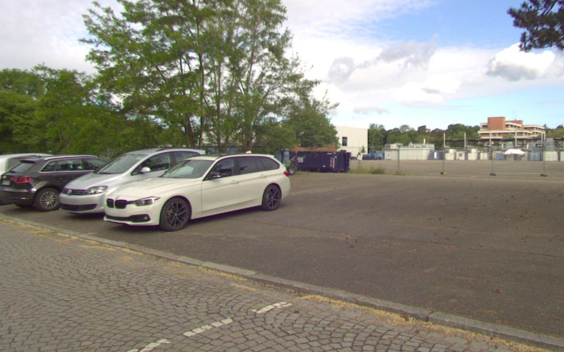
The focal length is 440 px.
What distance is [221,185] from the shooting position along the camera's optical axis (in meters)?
9.86

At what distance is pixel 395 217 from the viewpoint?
382 inches

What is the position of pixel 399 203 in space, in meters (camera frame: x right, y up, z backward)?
(3.18, -0.74, -11.69)

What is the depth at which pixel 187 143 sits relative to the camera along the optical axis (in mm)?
21039

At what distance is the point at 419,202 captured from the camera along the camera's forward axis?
11873 millimetres

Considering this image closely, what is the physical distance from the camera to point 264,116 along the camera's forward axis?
23.9m

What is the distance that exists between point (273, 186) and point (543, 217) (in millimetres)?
6335

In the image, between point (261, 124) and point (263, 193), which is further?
point (261, 124)

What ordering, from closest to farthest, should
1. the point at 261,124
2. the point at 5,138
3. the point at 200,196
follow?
1. the point at 200,196
2. the point at 261,124
3. the point at 5,138

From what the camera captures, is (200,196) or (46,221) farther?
(46,221)

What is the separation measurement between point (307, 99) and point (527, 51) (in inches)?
636

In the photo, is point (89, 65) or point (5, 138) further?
point (5, 138)

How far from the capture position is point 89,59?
1854cm

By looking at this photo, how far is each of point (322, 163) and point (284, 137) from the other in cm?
1216

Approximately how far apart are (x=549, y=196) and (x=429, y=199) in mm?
3610

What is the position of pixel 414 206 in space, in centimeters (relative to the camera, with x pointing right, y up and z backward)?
(340, -77, -1109)

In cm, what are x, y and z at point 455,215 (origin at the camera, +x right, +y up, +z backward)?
(390, -87, -961)

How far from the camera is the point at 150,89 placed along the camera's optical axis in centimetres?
1927

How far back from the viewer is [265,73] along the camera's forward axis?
25.7 meters

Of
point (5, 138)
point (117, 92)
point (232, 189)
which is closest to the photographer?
point (232, 189)

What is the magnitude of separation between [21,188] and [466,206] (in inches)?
444

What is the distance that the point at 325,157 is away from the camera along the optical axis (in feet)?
107

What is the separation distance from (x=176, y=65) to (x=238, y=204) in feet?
40.9
